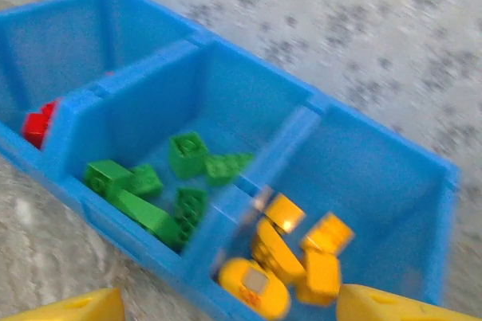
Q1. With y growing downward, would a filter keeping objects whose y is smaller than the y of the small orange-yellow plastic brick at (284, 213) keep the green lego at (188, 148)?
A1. yes

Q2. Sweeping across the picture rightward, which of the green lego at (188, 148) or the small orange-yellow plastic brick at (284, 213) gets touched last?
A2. the small orange-yellow plastic brick

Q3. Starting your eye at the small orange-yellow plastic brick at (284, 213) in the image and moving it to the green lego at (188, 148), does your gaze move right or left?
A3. left

